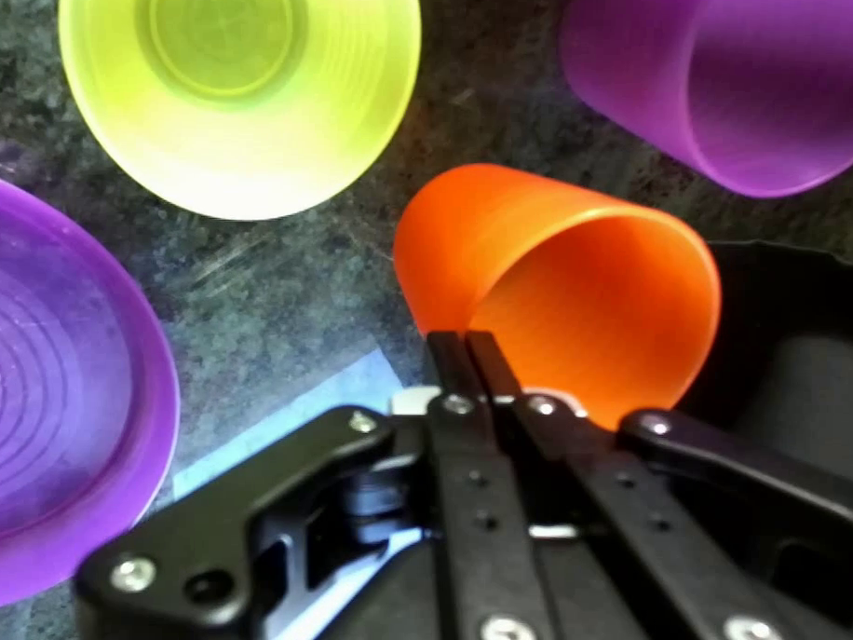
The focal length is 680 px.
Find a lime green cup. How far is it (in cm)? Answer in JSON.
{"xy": [242, 68], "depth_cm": 22.5}
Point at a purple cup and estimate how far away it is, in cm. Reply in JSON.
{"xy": [751, 65], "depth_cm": 22.5}
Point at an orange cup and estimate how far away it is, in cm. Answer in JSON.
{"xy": [561, 254], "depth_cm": 22.9}
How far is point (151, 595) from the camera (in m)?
0.082
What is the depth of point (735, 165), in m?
0.196
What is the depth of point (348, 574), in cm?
11.7
